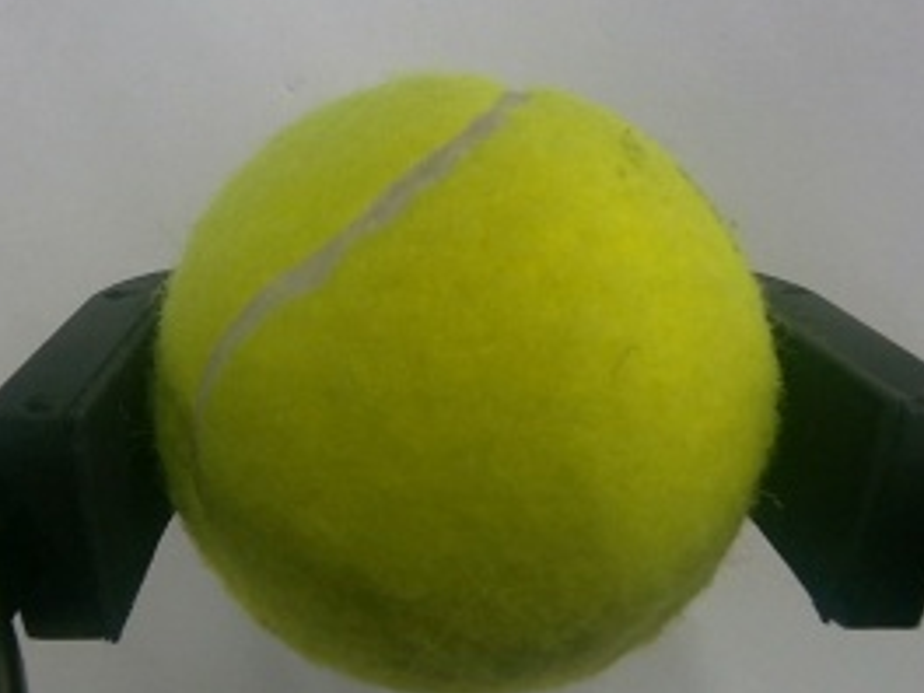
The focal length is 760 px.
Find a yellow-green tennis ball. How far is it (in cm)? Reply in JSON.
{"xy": [467, 376], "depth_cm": 6.7}
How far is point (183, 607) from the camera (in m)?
0.171
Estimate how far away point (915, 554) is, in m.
0.076
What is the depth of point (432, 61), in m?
0.172
